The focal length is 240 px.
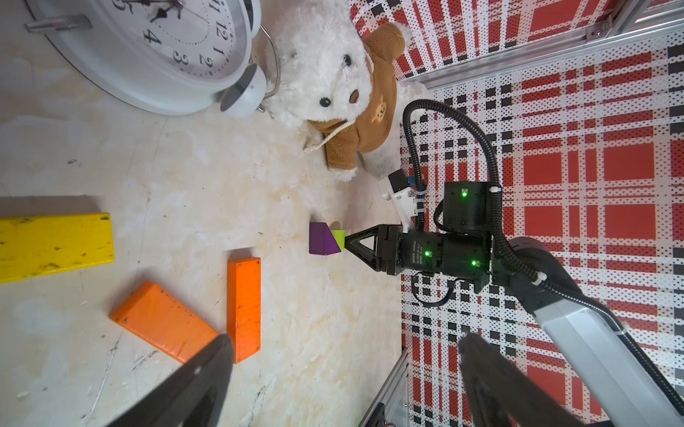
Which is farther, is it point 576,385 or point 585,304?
point 576,385

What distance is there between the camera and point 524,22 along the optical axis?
0.490 m

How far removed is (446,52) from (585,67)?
293mm

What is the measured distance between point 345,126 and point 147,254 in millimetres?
243

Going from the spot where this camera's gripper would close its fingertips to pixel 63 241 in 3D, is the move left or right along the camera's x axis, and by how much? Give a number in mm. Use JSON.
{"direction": "left", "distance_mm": 155}

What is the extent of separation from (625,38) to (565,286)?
558mm

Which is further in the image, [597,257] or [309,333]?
[597,257]

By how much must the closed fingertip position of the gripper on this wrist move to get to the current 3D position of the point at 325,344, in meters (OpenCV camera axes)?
(-0.030, 0.140, 0.270)

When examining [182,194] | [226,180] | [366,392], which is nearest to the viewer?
[182,194]

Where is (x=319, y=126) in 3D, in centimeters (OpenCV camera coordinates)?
(-3.3, -10.5, 31.7)

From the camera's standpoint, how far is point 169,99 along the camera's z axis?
0.167 metres

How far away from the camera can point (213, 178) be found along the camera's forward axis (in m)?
0.218

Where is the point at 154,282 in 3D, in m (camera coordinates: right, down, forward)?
(-0.136, 0.048, 0.172)

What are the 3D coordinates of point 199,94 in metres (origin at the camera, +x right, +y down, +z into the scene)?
(-0.103, -0.078, 0.171)

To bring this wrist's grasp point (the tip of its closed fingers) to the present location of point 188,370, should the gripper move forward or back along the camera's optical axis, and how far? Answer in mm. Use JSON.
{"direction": "back", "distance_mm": 22}

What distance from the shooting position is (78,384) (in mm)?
146

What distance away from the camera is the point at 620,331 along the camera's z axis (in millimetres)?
250

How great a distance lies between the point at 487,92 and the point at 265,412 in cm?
76.0

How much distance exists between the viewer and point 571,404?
1.759 feet

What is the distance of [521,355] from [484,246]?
1.515 ft

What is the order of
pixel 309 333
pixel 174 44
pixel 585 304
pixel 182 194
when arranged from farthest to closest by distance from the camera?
pixel 309 333, pixel 585 304, pixel 182 194, pixel 174 44

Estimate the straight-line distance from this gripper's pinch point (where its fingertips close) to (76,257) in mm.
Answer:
159

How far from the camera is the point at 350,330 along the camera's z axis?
433mm

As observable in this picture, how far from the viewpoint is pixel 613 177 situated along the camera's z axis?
50.2cm

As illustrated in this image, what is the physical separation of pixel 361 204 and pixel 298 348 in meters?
0.258

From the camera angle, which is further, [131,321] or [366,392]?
[366,392]

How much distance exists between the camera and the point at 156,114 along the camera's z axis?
18.0 cm
